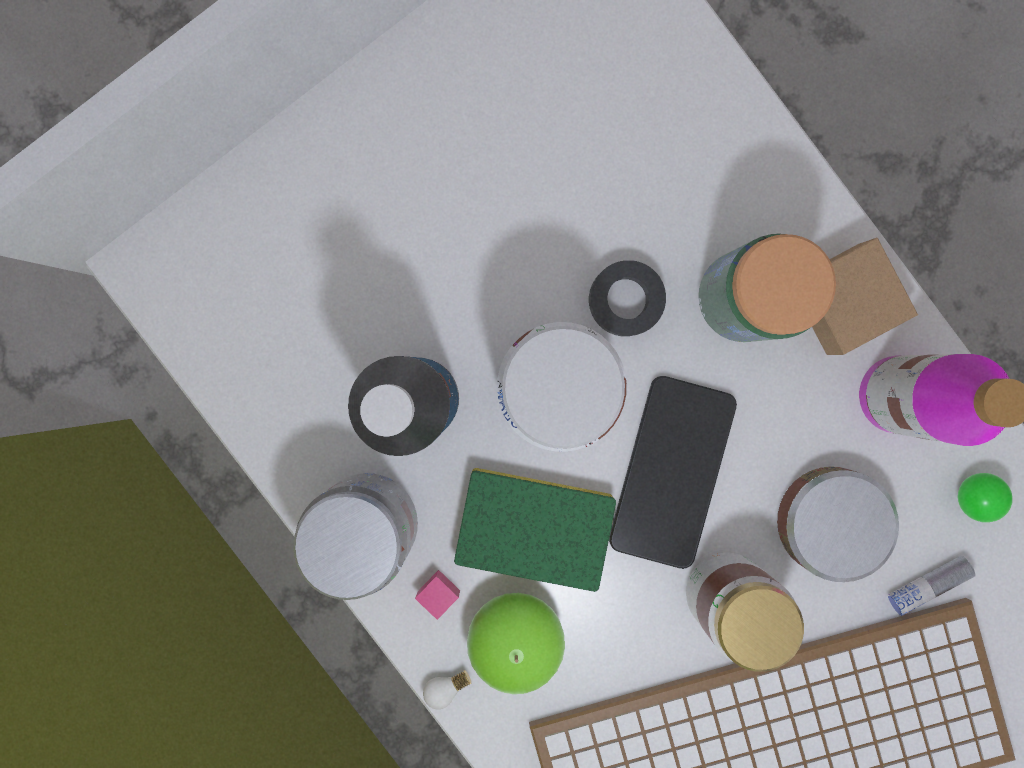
Input: Distance from camera to the box at 863,299: does it exceed 1 meter?
Output: no
Input: Distance of the cube at 437,594 from the lens?
Output: about 0.729 meters
Input: Find the depth of the sponge at 535,529.
Output: about 0.726 meters
Input: Which is nearer in depth, point 799,316 or point 49,596?
Output: point 799,316
